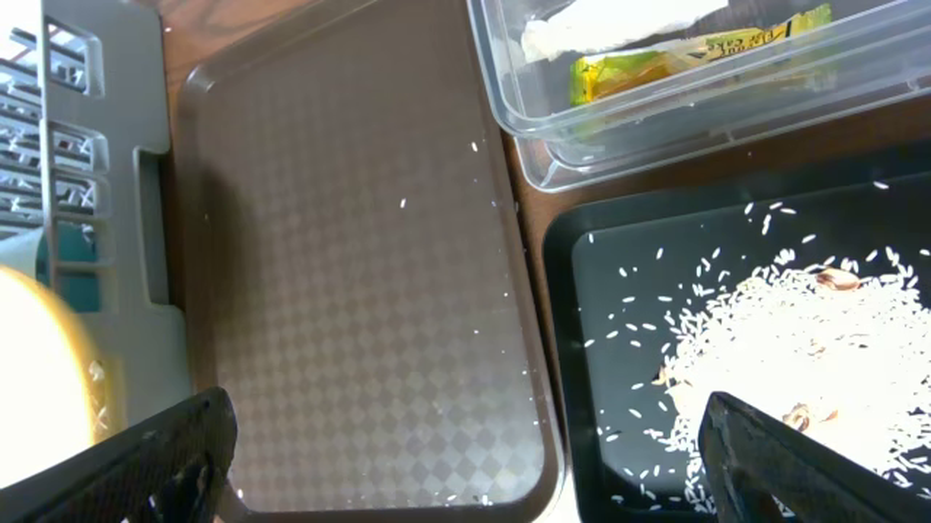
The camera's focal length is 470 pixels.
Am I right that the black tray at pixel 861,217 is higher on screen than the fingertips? Yes
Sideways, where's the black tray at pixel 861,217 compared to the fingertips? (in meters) Right 0.204 meters
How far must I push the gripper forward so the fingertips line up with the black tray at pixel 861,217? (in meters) 0.156 meters
